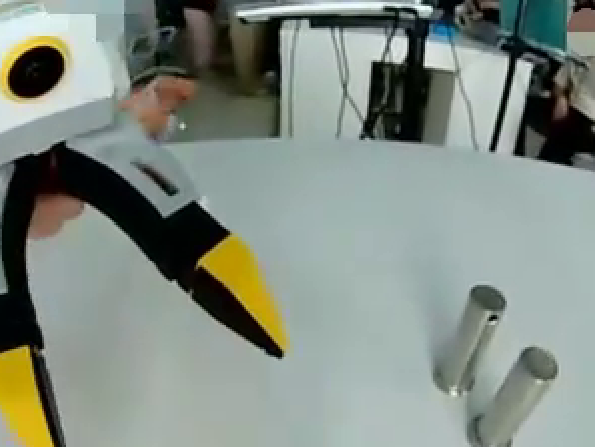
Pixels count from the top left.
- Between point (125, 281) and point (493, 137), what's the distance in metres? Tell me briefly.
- Approximately 1.733 m.
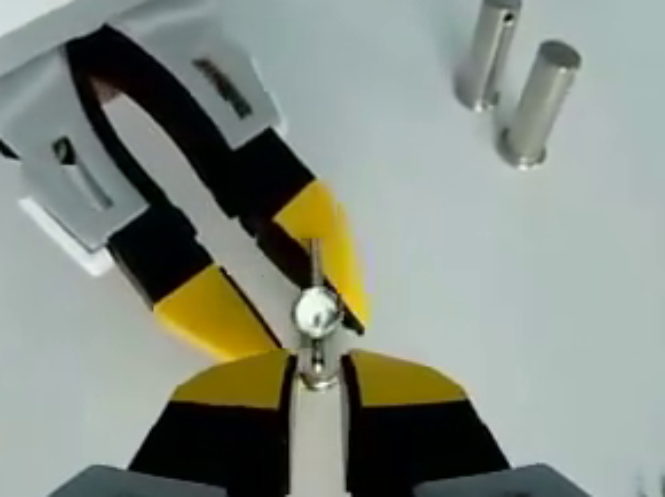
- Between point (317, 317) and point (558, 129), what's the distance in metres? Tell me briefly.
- Approximately 0.187 m.
